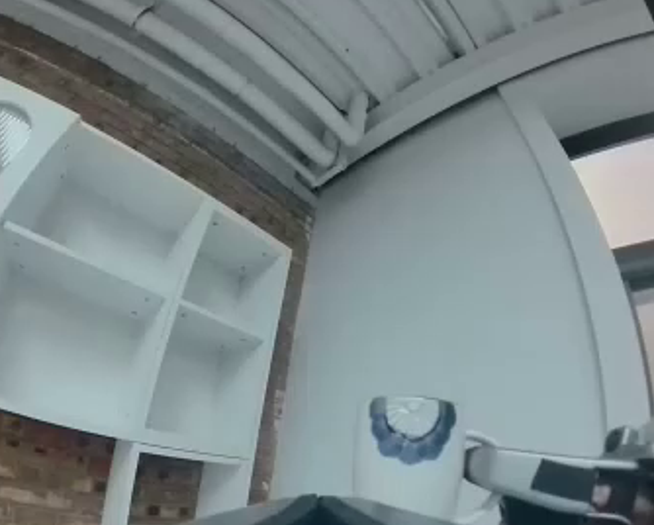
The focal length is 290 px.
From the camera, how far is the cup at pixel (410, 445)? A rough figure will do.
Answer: 14cm.
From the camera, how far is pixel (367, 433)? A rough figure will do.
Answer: 16cm.
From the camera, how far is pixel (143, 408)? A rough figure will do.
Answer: 49cm.
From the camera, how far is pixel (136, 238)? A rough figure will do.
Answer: 85cm.
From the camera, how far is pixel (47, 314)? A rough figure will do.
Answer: 59cm.
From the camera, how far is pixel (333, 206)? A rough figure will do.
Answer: 163cm.
